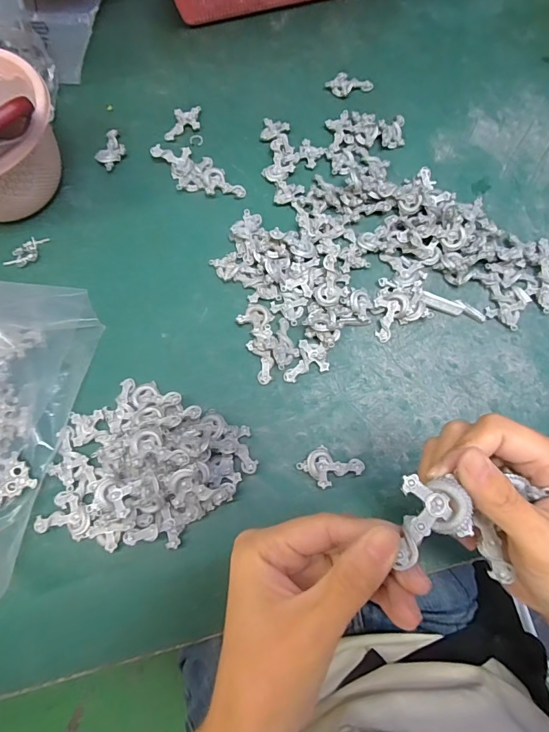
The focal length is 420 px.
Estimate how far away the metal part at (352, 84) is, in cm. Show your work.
Opposite edges: (329, 80), (368, 92)
True size ≈ 4.5 cm
Apparent size = √((368 − 329)² + (92 − 80)²) = 41 px
Distance = focal length × true size ÷ apparent size = 420 × 4.5 ÷ 41 = 46.1 cm
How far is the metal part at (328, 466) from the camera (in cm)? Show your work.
Opposite edges: (296, 464), (365, 468)
True size ≈ 5.5 cm
Apparent size = √((365 − 296)² + (468 − 464)²) = 69 px
Distance = focal length × true size ÷ apparent size = 420 × 5.5 ÷ 69 = 33.5 cm
